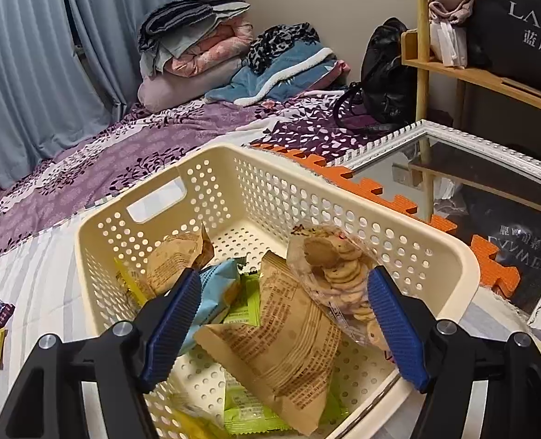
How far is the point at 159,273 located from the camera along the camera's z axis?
9.76 inches

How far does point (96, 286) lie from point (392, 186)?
1.230ft

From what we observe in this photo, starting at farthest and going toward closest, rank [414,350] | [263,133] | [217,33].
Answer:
[217,33]
[263,133]
[414,350]

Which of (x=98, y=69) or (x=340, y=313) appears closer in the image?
(x=340, y=313)

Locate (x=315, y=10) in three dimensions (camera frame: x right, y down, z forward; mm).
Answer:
(185, -904, 981)

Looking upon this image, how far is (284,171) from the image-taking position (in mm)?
231

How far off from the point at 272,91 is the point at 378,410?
1109mm

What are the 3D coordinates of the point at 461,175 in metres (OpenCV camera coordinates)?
(0.288, -0.062, 0.358)

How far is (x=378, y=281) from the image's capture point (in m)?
0.106

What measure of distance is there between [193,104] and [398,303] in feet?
4.472

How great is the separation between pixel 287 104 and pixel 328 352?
973 mm

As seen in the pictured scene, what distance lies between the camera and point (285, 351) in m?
0.132

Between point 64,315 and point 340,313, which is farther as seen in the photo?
point 64,315

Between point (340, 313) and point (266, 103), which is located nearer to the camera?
point (340, 313)

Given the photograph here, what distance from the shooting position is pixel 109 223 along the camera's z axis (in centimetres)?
26.3

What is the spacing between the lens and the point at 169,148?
2.908ft

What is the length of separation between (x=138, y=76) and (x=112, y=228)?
1.507 metres

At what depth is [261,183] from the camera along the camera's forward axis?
273mm

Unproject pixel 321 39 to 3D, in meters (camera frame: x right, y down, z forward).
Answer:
(0.218, -0.792, 1.062)

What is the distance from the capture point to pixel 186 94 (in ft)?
4.038

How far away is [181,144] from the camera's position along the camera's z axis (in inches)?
35.32

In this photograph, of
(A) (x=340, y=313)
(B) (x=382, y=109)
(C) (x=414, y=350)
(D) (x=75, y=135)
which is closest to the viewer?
(C) (x=414, y=350)
